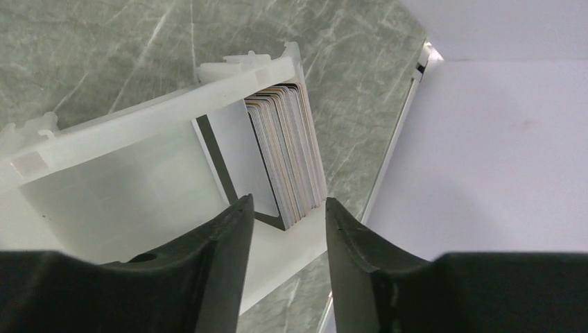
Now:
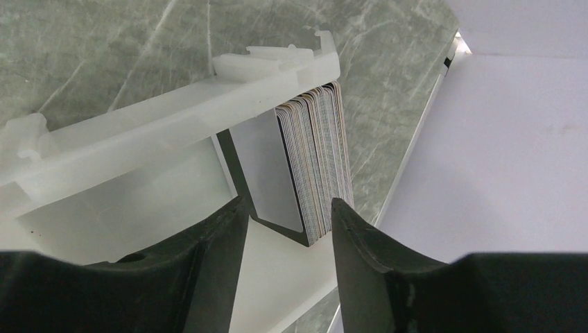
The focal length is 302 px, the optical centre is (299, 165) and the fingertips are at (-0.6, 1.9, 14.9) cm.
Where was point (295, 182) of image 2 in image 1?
[269, 173]
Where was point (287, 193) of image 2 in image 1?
[262, 182]
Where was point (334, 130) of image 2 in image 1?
[301, 126]
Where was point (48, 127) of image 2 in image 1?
[58, 126]
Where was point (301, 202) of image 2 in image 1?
[275, 190]
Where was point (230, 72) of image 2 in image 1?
[208, 77]
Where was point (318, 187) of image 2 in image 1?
[290, 177]
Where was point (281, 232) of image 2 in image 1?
[260, 219]
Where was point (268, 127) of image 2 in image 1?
[242, 123]
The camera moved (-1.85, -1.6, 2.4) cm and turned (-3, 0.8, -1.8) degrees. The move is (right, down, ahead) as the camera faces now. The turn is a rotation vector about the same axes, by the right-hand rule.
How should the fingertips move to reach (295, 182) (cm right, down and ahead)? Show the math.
Same point in image 1: (269, 173)
Lens distortion: small
With the camera's turn undone = (269, 173) rotated by (3, -0.8, 1.8) degrees = (265, 156)
Shift in x = 265 - 295 = -30 px
Pixels from centre = 265 - 299 = -34 px
Depth = (focal length * move right - pixels from centre * move ahead) / shift = (302 * (-1.85) - (-34) * 2.4) / (-30) = (-558.7 - (-81.6)) / (-30) = -477.1 / (-30) = 15.9 cm
Right of the camera = (x - centre x) * depth / focal length = (295 - 299) * 15.9 / 302 = -0.2 cm
Down from the camera = (y - centre y) * depth / focal length = (182 - 165) * 15.9 / 302 = 0.9 cm
Offset = (right, down, depth) - fingertips = (-0.2, 0.9, 15.9) - (-0.6, 1.9, 14.9) = (0.4, -1.0, 1.0) cm
Between the fingers? maybe
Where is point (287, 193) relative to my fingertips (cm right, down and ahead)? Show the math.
Same point in image 1: (262, 182)
Lens distortion: small
With the camera's turn undone = (262, 182) rotated by (3, -0.8, 1.8) degrees = (258, 165)
Shift in x = 258 - 287 = -29 px
Pixels from centre = 258 - 299 = -41 px
Depth = (focal length * move right - pixels from centre * move ahead) / shift = (302 * (-1.85) - (-41) * 2.4) / (-29) = (-558.7 - (-98.4)) / (-29) = -460.3 / (-29) = 15.9 cm
Right of the camera = (x - centre x) * depth / focal length = (287 - 299) * 15.9 / 302 = -0.6 cm
Down from the camera = (y - centre y) * depth / focal length = (193 - 165) * 15.9 / 302 = 1.5 cm
Offset = (right, down, depth) - fingertips = (-0.6, 1.5, 15.9) - (-0.6, 1.9, 14.9) = (0.0, -0.4, 1.0) cm
Between the fingers? maybe
